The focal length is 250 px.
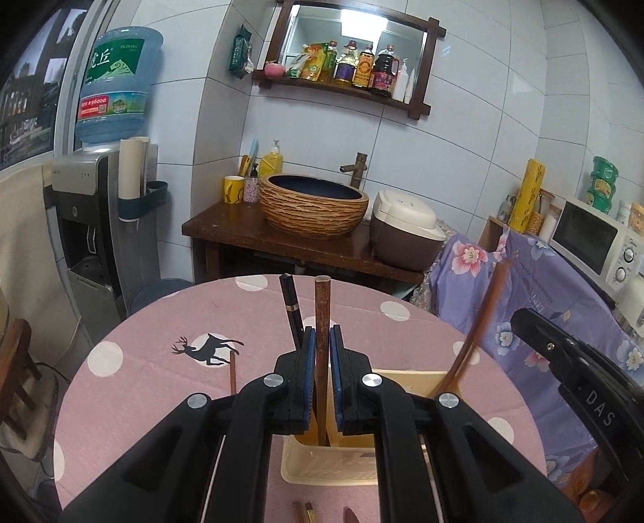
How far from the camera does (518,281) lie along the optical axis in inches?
30.66

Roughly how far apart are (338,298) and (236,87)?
2.870 ft

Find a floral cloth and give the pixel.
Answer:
(545, 311)

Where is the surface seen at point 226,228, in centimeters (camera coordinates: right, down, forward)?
(-30.2, -13.2, 72.8)

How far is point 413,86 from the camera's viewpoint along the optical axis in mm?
798

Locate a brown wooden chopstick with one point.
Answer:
[322,306]

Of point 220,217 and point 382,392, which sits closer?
point 382,392

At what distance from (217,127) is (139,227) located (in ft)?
1.457

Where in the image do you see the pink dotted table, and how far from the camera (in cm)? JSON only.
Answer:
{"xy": [161, 322], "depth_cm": 35.0}

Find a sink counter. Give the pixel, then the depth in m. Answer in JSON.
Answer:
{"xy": [282, 237], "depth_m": 0.742}

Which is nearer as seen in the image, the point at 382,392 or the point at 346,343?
the point at 382,392

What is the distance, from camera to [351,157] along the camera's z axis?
1.001 m

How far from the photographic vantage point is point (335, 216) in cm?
71.6

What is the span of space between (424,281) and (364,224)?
14.99 inches

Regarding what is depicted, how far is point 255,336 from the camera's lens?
15.13 inches

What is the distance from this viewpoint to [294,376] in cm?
8.1

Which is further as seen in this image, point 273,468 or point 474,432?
point 273,468

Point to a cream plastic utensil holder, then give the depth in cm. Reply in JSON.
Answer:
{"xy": [334, 463], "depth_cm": 13.8}

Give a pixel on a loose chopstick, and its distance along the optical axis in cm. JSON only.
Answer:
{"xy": [232, 372], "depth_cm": 31.2}

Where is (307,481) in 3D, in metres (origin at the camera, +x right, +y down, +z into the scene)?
(-0.017, 0.224, 0.190)

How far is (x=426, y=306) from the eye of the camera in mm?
751

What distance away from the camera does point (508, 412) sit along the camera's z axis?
0.301m

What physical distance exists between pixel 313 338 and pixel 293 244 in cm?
62.4
